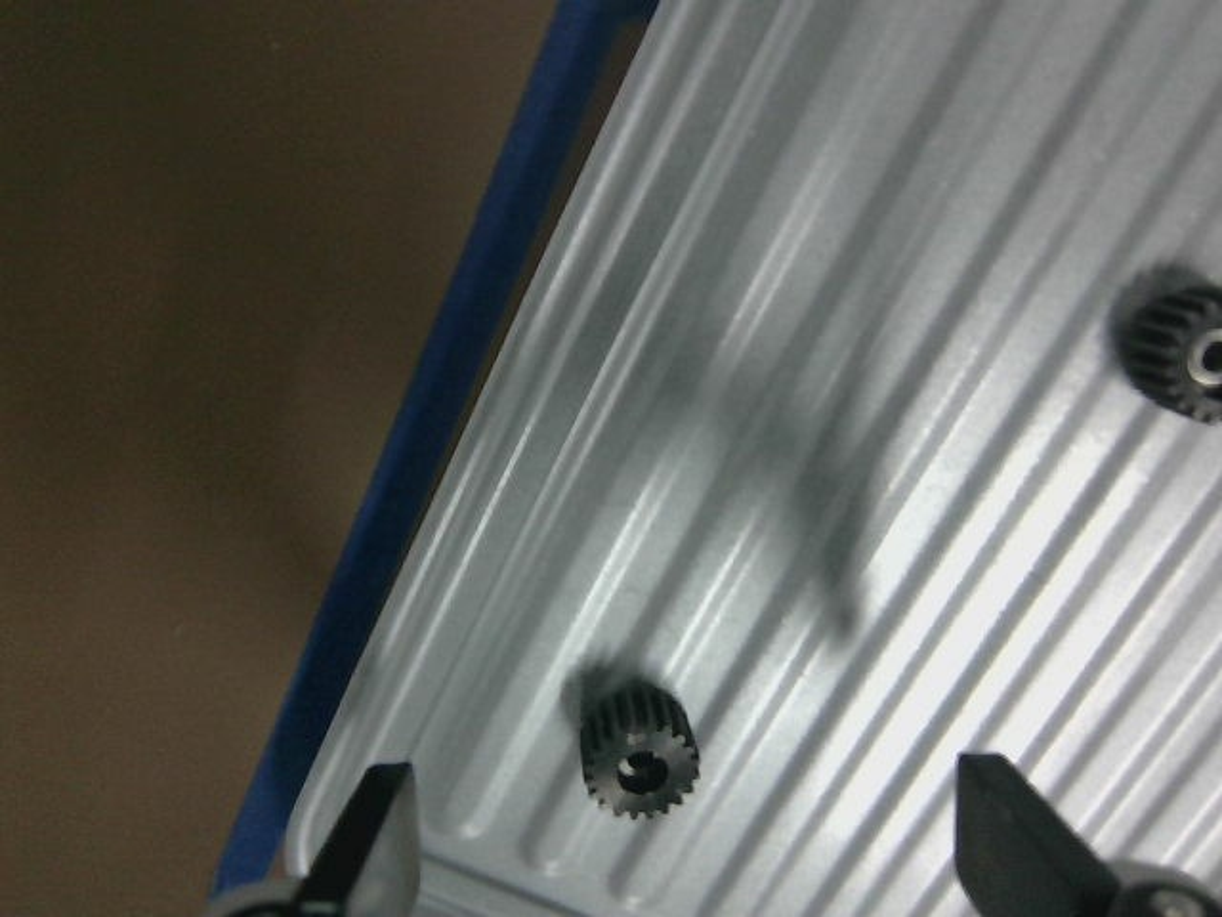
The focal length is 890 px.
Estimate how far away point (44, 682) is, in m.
0.171
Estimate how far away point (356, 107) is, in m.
0.142
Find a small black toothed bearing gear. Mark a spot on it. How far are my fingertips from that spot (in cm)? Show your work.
Where the fingertips would meet: pixel (680, 778), depth ≈ 16.0 cm
Small black toothed bearing gear: pixel (1173, 335), depth ≈ 14.2 cm
Forward = object depth − fingertip depth = 14.2 − 16.0 = -1.8 cm
Right of the fingertips ≈ 7.8 cm
Down from the fingertips ≈ -7.7 cm
Distance = √(forward² + right² + down²) = √((-1.8)² + 7.8² + (-7.7)²) = 11.1 cm
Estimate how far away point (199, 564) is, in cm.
16.4
